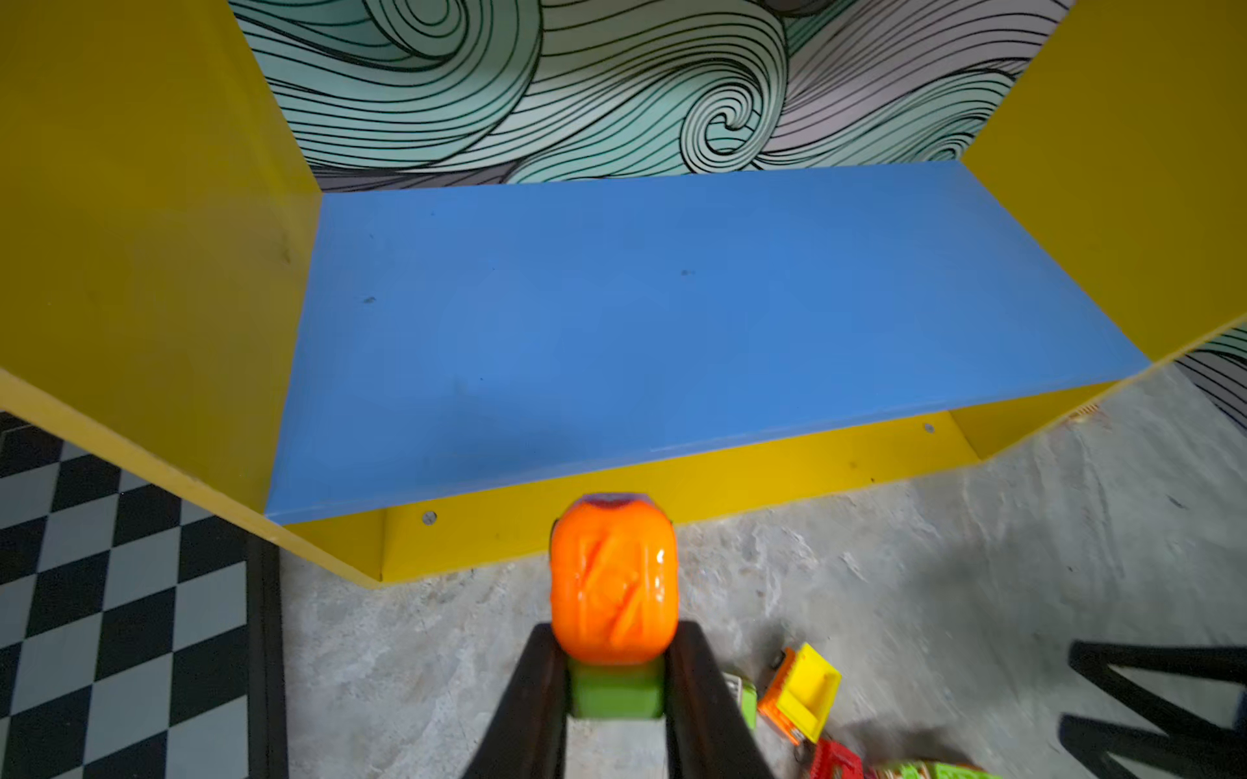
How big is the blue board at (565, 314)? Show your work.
Actual span: about 47.9 cm
Edges: (295, 361), (1027, 234)
Apparent span = sqrt((1027 - 295)^2 + (361 - 234)^2) = 743 px
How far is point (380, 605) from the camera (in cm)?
29.6
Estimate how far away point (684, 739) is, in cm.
7.0
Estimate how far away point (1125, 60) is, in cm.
25.9
